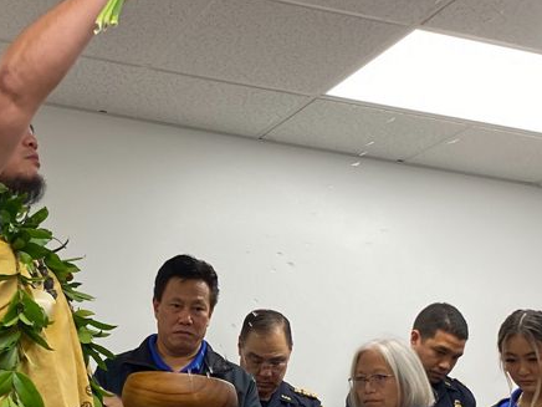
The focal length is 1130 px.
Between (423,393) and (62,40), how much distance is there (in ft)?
8.47

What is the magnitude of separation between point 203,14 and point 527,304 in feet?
8.47

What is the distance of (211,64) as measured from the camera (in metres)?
4.67

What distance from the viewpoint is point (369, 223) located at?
566 centimetres

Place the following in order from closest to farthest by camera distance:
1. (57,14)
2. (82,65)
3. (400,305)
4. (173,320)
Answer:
(57,14)
(173,320)
(82,65)
(400,305)

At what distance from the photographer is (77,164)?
506 centimetres

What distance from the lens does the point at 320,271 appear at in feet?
18.0

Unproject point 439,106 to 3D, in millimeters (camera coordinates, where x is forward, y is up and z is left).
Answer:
(5118, 425, -727)

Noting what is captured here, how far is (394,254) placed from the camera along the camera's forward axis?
5670 mm

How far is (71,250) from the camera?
16.1ft

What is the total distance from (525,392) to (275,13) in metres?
1.62

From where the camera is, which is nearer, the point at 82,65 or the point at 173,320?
the point at 173,320

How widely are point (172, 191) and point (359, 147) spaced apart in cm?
98

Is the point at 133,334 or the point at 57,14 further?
the point at 133,334

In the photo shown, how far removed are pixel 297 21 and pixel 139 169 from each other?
125cm

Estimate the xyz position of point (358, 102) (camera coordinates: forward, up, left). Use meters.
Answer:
(5.08, 0.44, -0.38)

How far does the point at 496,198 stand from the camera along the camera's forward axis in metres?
6.02

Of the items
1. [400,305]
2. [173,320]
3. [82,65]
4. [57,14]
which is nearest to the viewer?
[57,14]

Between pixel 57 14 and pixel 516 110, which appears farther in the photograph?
pixel 516 110

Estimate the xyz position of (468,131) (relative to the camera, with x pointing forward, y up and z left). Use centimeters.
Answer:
(536, 33, -89)

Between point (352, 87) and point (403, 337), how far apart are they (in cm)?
136

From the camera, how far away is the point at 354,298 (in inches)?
217

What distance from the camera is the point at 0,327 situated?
1.64m
